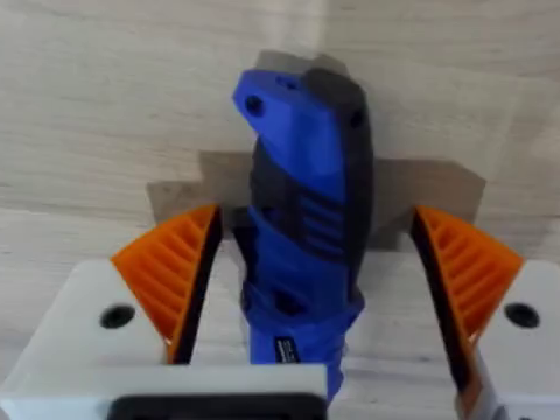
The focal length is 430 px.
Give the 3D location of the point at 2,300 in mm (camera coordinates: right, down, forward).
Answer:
(-156, 51, 253)

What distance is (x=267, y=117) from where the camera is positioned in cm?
14.1

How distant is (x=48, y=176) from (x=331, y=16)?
0.143 meters

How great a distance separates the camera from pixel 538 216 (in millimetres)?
195

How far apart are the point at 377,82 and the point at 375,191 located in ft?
0.169

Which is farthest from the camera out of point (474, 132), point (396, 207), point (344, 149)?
point (396, 207)

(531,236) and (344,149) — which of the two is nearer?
(344,149)

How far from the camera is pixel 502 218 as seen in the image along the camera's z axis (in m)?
0.197

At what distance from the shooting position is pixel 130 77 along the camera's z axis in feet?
0.558

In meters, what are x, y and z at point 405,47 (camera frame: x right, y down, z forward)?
(0.047, -0.060, 0.155)

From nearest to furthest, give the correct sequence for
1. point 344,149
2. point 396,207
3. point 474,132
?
1. point 344,149
2. point 474,132
3. point 396,207

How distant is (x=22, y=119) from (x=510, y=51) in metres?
0.196

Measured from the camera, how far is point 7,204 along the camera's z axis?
0.695 ft

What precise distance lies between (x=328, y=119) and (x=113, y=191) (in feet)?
0.383

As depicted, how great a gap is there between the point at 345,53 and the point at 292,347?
13.7 centimetres

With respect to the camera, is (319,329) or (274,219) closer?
(274,219)

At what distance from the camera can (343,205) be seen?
15.4 cm

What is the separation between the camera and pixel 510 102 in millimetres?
164

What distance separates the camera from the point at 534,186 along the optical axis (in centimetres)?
18.5

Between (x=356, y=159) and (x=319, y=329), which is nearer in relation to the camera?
(x=356, y=159)

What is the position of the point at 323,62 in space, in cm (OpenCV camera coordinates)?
(1.7, -5.6, 16.1)

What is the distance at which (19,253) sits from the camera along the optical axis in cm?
23.0

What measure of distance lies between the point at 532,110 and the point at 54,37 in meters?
0.187
